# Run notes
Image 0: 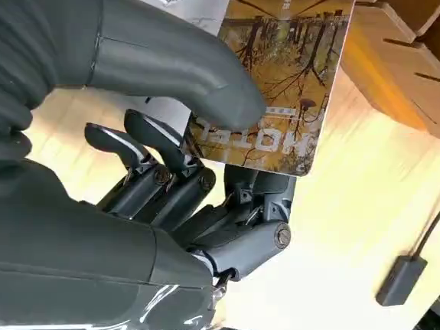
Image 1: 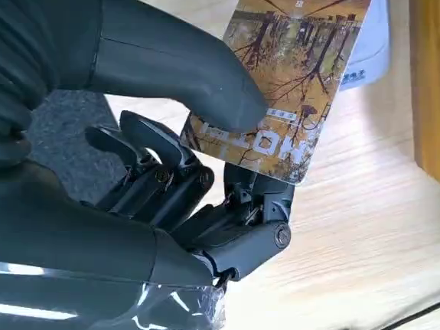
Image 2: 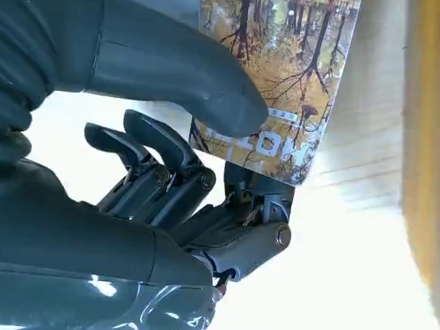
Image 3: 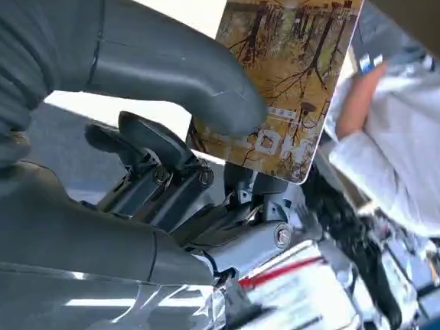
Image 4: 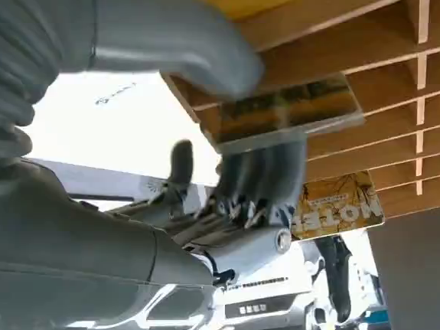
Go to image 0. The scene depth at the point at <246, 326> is 33 centimeters.
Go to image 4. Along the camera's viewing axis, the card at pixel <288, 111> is 13 centimeters out.
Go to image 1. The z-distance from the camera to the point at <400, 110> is 28 centimeters.
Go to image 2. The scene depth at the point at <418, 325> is 21 centimeters.
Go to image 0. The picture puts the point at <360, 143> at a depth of 29 centimeters.
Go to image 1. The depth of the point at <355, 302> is 37 centimeters.
